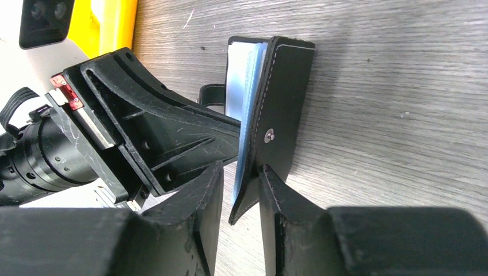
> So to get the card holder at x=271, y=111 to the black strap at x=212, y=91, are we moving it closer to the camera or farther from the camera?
farther
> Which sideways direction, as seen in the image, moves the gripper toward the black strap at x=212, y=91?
left
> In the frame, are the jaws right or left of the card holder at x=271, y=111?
left
